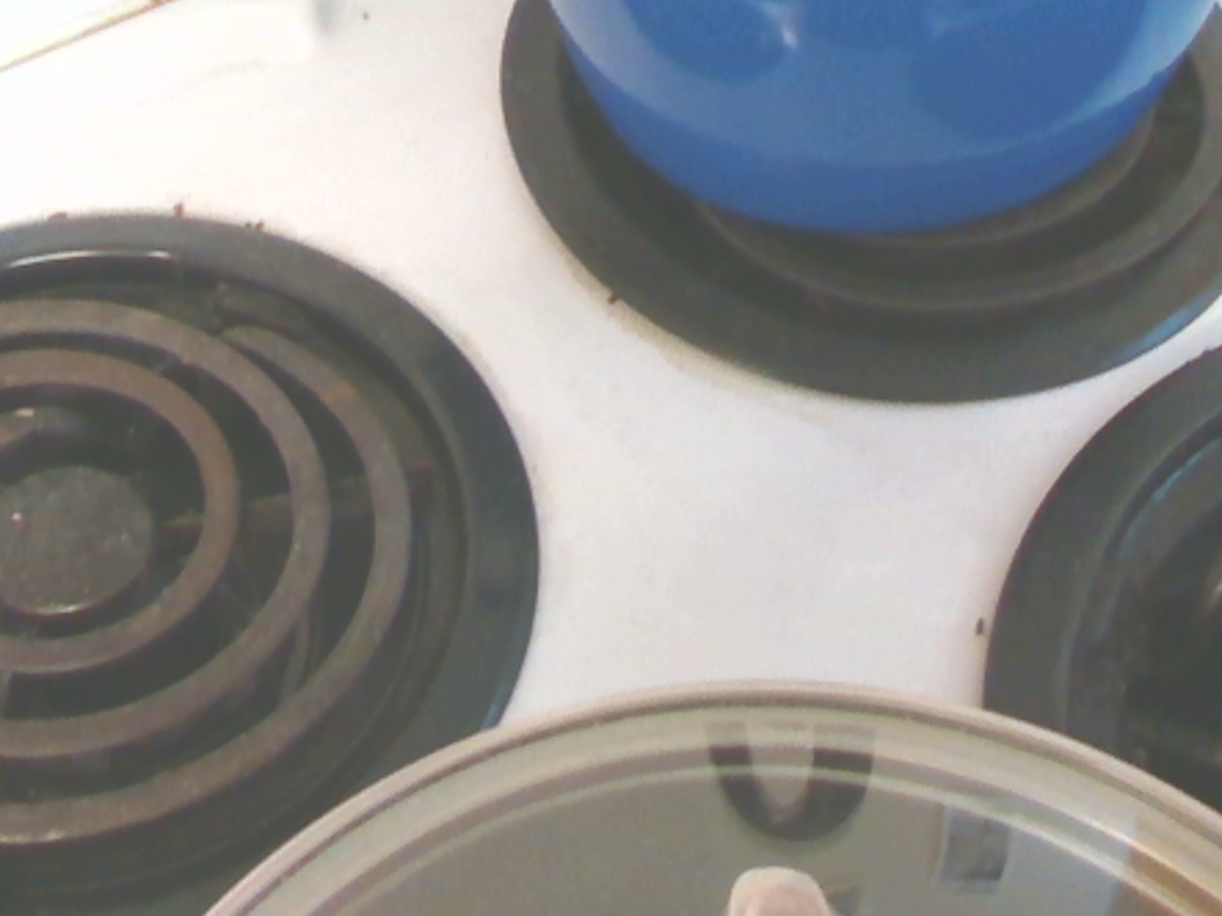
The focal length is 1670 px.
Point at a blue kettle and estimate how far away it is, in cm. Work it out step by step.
Pixel: (884, 67)
Opposite edges: (588, 89), (1162, 89)
Size in pixels = 1162 − 588 = 574 px
Actual size ≈ 12.1 cm
Depth = focal length × actual size ÷ size in pixels = 1670 × 12.1 ÷ 574 = 35.2 cm
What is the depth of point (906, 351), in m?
0.362
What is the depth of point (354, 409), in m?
0.350
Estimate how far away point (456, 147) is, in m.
0.398
